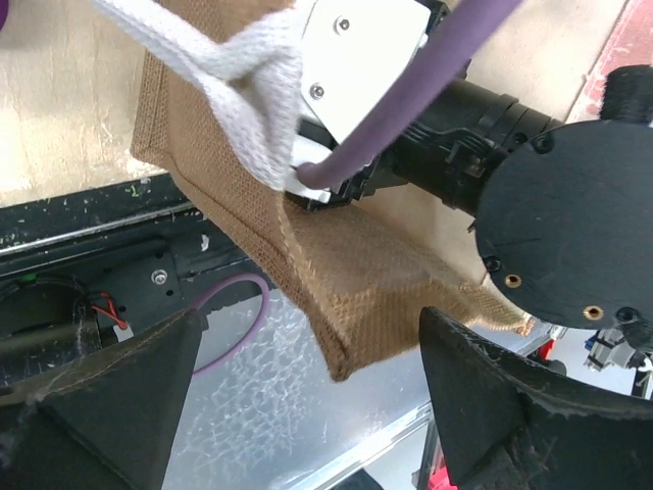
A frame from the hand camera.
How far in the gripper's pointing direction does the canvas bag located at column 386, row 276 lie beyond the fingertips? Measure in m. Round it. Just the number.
0.02
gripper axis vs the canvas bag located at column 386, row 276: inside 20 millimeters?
nope
